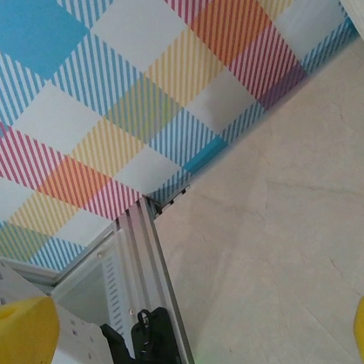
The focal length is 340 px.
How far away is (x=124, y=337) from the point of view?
520 millimetres

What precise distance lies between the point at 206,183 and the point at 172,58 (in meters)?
0.191

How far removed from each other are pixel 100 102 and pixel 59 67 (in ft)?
0.230

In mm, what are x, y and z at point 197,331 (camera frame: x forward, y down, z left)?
(437, 193, -20)

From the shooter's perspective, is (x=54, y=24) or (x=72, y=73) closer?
(x=54, y=24)

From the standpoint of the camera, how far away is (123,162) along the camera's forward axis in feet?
1.882

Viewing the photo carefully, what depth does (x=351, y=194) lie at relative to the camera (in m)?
0.372

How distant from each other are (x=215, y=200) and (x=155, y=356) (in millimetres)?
227

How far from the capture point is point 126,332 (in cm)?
52.0

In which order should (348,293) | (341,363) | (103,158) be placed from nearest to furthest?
(341,363)
(348,293)
(103,158)

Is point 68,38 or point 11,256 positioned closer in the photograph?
point 68,38

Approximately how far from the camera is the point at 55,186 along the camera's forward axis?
569 millimetres

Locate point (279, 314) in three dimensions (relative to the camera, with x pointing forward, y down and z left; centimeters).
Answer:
(37.1, 14.7, -10.9)

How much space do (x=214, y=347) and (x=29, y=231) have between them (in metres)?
0.392

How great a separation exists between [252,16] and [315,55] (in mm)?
135

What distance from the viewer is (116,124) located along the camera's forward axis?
1.710 ft

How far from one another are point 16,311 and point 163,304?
0.437 meters

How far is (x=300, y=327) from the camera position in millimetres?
351

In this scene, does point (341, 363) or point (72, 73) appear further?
point (72, 73)

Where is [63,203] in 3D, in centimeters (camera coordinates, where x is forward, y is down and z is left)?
(59.9, 3.7, 20.2)

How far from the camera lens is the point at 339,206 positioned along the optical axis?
37.5 centimetres

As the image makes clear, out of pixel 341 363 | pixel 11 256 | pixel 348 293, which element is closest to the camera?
pixel 341 363

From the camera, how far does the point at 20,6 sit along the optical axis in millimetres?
387
